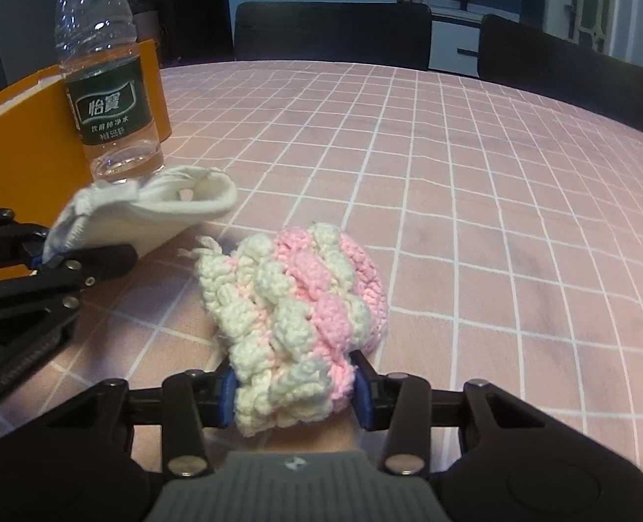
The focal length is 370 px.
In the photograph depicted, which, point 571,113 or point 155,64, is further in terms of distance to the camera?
point 571,113

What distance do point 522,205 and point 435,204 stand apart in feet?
0.276

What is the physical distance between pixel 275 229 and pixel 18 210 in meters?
0.196

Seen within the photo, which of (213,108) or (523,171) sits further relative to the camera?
(213,108)

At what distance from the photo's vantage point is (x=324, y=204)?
27.8 centimetres

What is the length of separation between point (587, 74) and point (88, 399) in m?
0.864

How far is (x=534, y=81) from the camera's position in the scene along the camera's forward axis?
0.593 metres

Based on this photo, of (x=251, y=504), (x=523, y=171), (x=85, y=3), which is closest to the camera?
(x=251, y=504)

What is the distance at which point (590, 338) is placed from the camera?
7.15 inches

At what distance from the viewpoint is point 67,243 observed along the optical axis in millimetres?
135

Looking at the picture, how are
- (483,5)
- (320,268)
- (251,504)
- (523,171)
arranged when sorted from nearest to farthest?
(251,504)
(320,268)
(523,171)
(483,5)

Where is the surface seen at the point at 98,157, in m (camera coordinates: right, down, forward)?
(-0.173, -0.082, 0.244)

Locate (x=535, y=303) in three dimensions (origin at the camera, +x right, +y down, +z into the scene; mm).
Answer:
(134, 25, 204)

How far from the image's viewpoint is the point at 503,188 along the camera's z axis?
11.88 inches

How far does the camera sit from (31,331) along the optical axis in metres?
0.095

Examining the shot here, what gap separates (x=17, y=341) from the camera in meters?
0.088

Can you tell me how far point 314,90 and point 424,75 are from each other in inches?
8.76

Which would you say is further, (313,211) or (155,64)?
(155,64)

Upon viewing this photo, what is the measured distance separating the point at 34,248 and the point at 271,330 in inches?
4.76

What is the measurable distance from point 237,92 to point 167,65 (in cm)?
266.4

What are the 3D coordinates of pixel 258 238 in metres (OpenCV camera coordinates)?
(-0.025, -0.009, 0.146)

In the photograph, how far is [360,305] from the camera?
13.1 centimetres

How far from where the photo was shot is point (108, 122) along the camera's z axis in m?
0.225
